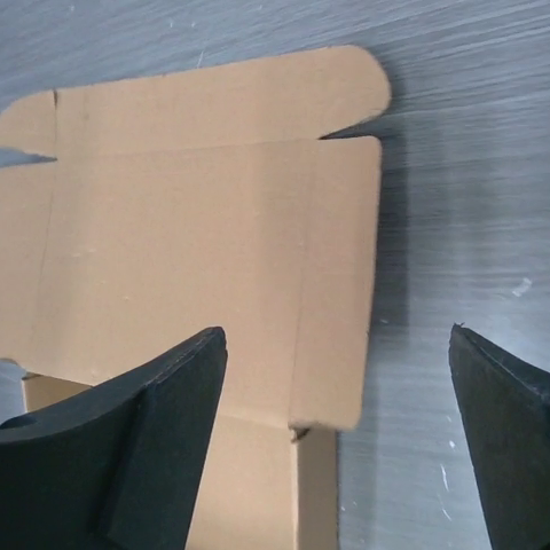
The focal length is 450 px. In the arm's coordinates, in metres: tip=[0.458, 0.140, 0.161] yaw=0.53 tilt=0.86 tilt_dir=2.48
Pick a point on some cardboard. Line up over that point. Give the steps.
Cardboard: pixel (191, 206)
Going straight down, the gripper lands at: (429, 288)
Offset right in the image ≈ -0.158 m
Offset up in the image ≈ 0.053 m
Image right, in the arm's axes = (cos(yaw), sin(yaw)) = (cos(0.53), sin(0.53)) = (0.863, 0.506)
Image up, in the arm's axes = (-sin(yaw), cos(yaw)) = (-0.506, 0.863)
Move = offset right × image right + offset up × image up = -0.158 × (0.863, 0.506) + 0.053 × (-0.506, 0.863) = (-0.163, -0.034) m
Target = tip + move = (0.458, 0.140) + (-0.163, -0.034) = (0.295, 0.106) m
Distance to move = √((-0.163)² + (-0.034)²) = 0.167 m
Lined up already (within 0.02 m)? 0.167 ≥ 0.02, so no
